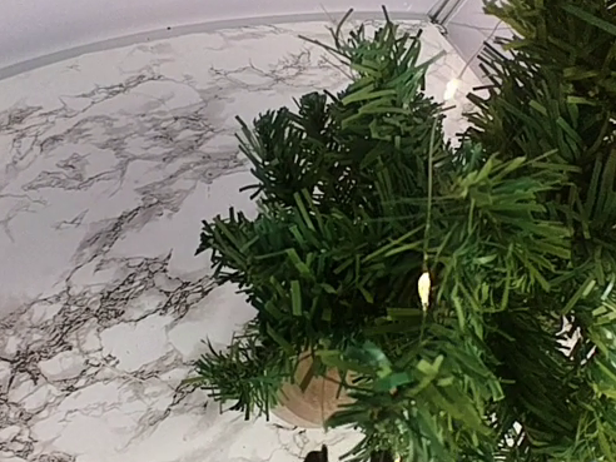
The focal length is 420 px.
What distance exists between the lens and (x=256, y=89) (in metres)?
0.487

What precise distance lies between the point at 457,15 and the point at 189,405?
82.3 centimetres

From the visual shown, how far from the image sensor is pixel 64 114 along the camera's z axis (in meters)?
0.389

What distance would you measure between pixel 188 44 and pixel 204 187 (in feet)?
0.700

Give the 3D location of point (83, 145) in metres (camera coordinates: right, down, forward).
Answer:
(-0.227, -0.086, 0.381)

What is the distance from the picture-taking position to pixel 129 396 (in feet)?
0.987

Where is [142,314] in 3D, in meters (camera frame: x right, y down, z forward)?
(-0.141, 0.069, 0.334)

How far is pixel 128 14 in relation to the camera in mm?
456

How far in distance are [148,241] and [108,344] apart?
0.327 ft

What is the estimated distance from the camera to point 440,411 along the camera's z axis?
0.274 feet

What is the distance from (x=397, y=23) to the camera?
67.2 centimetres

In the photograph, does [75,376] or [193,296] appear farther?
[193,296]

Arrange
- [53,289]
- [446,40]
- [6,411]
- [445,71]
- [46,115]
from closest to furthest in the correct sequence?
[6,411] → [53,289] → [46,115] → [445,71] → [446,40]

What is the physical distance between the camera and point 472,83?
67.0 cm

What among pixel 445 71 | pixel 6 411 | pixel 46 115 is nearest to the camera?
pixel 6 411

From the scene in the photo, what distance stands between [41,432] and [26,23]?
16.77 inches

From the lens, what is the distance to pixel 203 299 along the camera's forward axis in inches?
14.10

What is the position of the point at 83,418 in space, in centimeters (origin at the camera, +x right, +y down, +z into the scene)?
(-18.1, 14.4, 28.0)

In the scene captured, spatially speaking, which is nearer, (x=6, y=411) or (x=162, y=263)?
(x=6, y=411)

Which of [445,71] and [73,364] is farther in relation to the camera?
[445,71]

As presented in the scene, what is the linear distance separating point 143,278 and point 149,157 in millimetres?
127

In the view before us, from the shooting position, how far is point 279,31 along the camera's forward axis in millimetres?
553

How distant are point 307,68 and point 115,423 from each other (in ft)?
1.532
